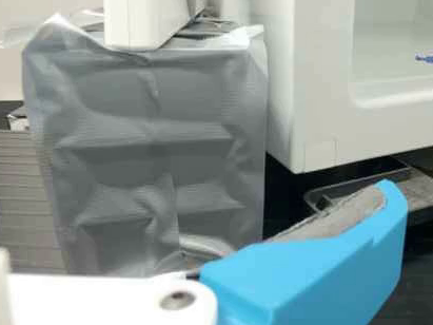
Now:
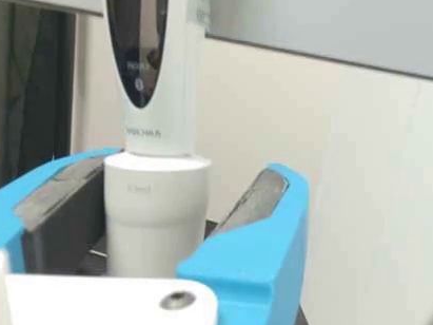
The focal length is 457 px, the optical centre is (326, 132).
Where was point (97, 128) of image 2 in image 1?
out of view
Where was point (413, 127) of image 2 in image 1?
out of view
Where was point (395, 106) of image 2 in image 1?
out of view
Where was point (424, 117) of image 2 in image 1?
out of view
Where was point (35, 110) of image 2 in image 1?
out of view
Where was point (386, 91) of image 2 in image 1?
out of view
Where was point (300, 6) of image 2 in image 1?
out of view
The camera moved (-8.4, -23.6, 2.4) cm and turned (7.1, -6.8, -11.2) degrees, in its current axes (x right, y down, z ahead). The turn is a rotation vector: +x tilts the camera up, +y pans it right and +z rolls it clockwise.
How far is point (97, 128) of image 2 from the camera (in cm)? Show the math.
Match in image 1: out of view, so can't triangulate
Estimated depth ≈ 101.7 cm
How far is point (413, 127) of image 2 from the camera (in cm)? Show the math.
Match in image 1: out of view, so can't triangulate
Estimated depth ≈ 32.6 cm
